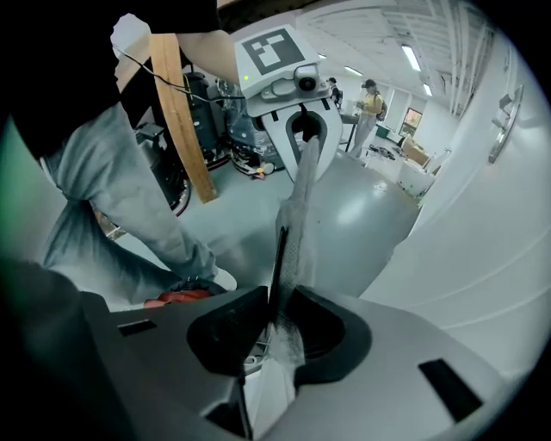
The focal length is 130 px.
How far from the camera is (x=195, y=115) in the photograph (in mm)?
952

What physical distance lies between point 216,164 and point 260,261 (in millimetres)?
1311

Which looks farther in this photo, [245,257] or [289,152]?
[245,257]

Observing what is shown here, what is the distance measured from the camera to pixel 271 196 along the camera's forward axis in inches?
45.54

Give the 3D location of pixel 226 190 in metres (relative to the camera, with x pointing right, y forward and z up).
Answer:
(-0.501, 1.201, 0.318)

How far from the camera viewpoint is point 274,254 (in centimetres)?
81.9

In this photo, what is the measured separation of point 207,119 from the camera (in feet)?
3.47

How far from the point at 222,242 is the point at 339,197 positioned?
1114mm

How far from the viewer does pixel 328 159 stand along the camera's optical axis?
0.14m

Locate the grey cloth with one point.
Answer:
(300,215)

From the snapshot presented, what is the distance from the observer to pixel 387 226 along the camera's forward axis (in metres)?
0.99

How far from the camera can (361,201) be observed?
1.17 metres

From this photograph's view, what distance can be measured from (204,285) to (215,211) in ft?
2.61

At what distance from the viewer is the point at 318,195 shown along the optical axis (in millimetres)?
1180

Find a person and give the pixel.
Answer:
[373, 98]

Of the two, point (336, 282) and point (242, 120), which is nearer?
point (336, 282)

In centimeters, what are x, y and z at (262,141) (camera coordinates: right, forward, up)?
(-14.7, 109.3, 76.6)

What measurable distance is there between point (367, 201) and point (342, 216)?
0.43m

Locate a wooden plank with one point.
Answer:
(179, 112)

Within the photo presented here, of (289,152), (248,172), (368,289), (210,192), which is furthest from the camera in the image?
(248,172)
